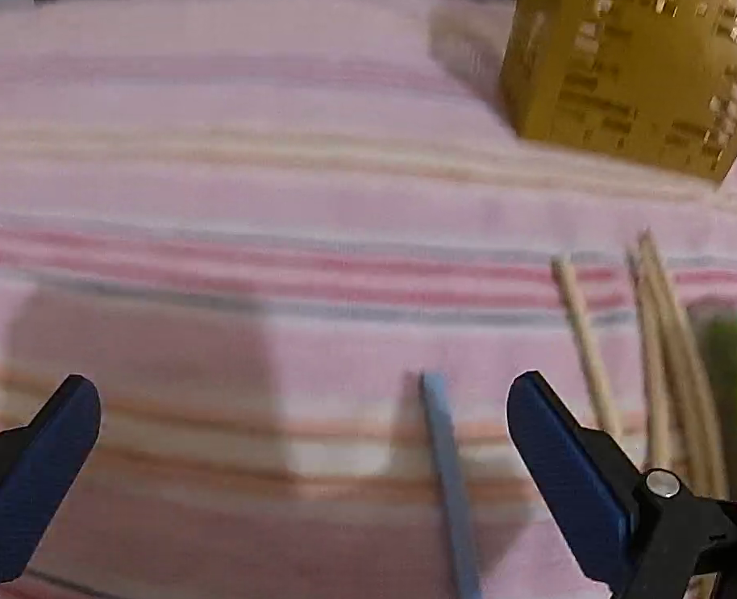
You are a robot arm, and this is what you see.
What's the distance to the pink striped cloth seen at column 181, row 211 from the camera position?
From the viewpoint of this photo, the pink striped cloth seen at column 181, row 211 is 19.3 cm away.

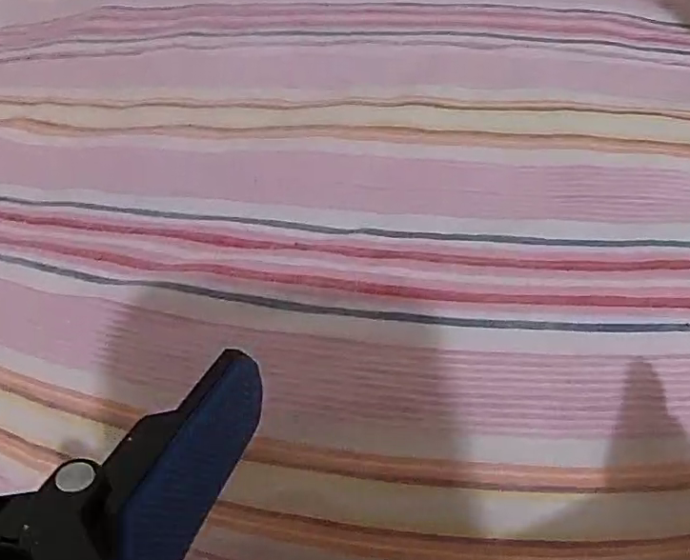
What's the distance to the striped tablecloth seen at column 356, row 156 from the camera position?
From the viewpoint of this photo, the striped tablecloth seen at column 356, row 156 is 20.5 cm away.

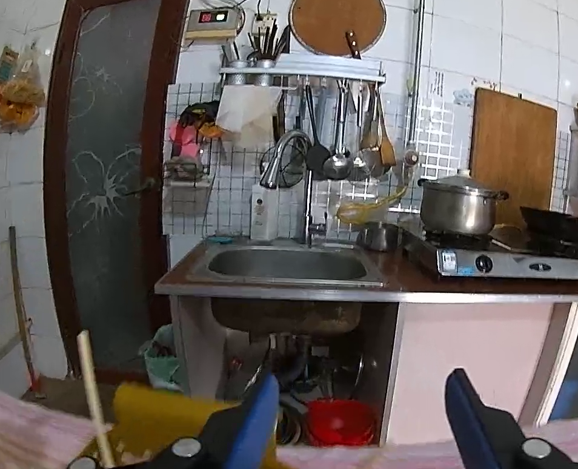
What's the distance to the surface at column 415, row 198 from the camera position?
From the viewpoint of this photo, the surface at column 415, row 198 is 138.0 cm away.

